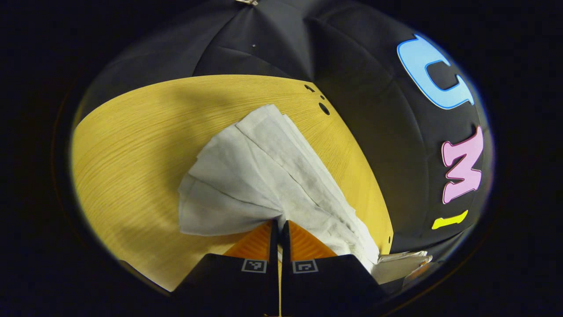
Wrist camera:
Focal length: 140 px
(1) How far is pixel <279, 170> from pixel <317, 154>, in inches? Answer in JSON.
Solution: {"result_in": 4.8}
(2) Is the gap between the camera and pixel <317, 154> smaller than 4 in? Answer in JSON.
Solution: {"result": false}
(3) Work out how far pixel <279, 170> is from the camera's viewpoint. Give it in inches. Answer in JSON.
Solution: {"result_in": 6.5}
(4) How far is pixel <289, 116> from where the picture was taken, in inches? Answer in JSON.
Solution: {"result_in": 9.9}
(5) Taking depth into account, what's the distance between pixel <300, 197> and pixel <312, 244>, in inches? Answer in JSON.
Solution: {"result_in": 3.4}
